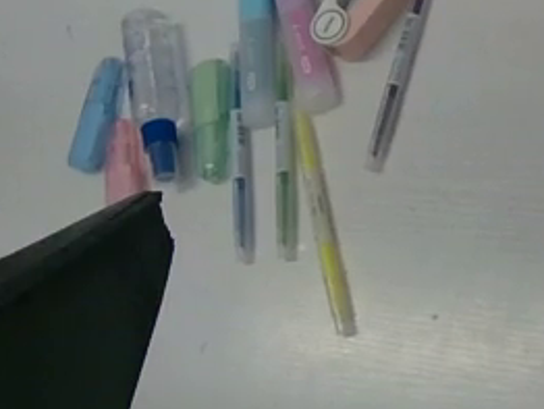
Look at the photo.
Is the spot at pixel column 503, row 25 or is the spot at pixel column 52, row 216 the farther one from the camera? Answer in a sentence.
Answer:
In terms of distance to the camera, between the spot at pixel column 503, row 25 and the spot at pixel column 52, row 216 the larger belongs to the spot at pixel column 52, row 216.
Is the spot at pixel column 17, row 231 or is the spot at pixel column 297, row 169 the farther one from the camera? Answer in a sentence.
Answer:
In terms of distance to the camera, between the spot at pixel column 17, row 231 and the spot at pixel column 297, row 169 the larger belongs to the spot at pixel column 17, row 231.
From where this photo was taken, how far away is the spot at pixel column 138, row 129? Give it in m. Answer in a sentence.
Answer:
Measured from the camera, the spot at pixel column 138, row 129 is 0.585 m away.
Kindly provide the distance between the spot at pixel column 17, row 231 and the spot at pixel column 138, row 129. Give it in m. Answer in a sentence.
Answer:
The spot at pixel column 17, row 231 and the spot at pixel column 138, row 129 are 0.114 m apart.
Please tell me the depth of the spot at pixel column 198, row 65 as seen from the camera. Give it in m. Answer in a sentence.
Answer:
The spot at pixel column 198, row 65 sits 0.563 m from the camera.
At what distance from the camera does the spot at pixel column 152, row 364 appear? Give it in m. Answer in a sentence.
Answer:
Relative to the camera, the spot at pixel column 152, row 364 sits at a depth of 0.526 m.
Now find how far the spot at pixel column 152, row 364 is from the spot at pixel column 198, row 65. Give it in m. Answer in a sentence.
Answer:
The segment joining the spot at pixel column 198, row 65 and the spot at pixel column 152, row 364 has a length of 0.194 m.
